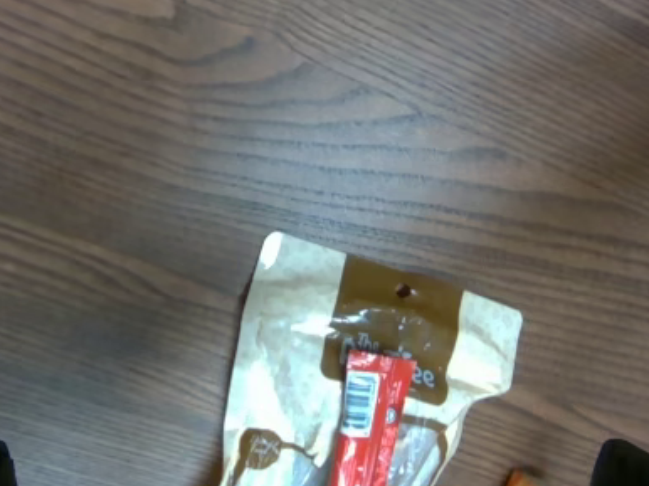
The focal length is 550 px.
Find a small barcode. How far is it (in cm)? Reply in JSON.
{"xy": [360, 394], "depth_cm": 26.4}
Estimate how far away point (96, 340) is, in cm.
27.6
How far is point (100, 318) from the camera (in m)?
0.27
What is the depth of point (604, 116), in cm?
30.0
